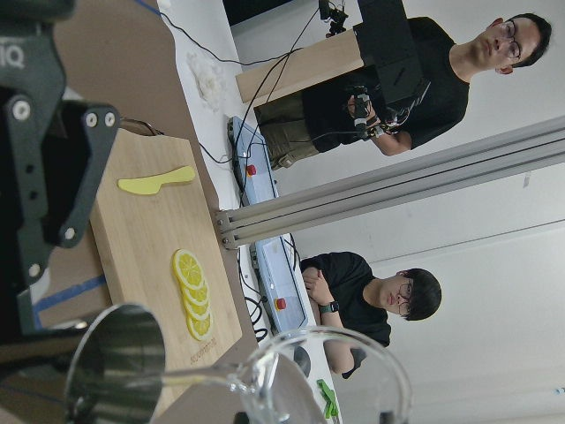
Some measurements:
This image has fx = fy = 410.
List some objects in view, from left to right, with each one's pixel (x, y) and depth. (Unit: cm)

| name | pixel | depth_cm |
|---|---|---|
| wooden cutting board | [137, 237] | 47.6 |
| yellow knife | [144, 185] | 50.9 |
| yellow lemon slice | [188, 270] | 54.4 |
| yellow lemon slice | [198, 313] | 53.8 |
| yellow lemon slice | [199, 297] | 54.4 |
| yellow lemon slice | [201, 330] | 54.3 |
| black wristwatch | [333, 306] | 147.1 |
| eyeglasses | [405, 291] | 157.7 |
| eyeglasses | [508, 28] | 141.3 |

